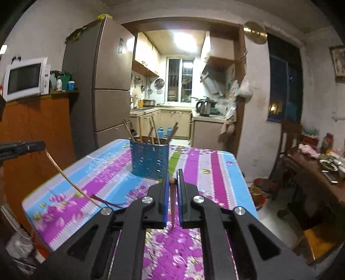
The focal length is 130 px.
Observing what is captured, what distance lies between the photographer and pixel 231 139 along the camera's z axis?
5.460ft

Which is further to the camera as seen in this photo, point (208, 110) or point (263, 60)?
point (208, 110)

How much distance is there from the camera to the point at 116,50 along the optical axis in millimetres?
938

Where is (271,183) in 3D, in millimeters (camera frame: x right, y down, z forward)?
(1345, 558, 1368)

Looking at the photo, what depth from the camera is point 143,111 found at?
2.08 metres

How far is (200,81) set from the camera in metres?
3.26

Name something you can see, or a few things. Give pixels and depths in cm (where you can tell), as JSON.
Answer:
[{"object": "orange cabinet", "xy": [32, 134]}, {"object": "fridge", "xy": [106, 86], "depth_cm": 94.9}]

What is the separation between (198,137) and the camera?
1828 mm

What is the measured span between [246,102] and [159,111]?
217.8 cm

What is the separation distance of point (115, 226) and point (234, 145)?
1.73 m

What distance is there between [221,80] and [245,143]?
1299 millimetres

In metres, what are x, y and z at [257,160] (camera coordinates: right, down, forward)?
(1.145, 0.245, 1.520)

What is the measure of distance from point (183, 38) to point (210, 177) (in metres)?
2.73

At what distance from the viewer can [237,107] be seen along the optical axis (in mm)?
1429

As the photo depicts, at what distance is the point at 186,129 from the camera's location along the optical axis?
328.0 cm

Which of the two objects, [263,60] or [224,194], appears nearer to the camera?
[224,194]

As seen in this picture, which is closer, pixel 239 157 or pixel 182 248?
pixel 182 248

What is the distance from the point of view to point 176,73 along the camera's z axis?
339.9 cm
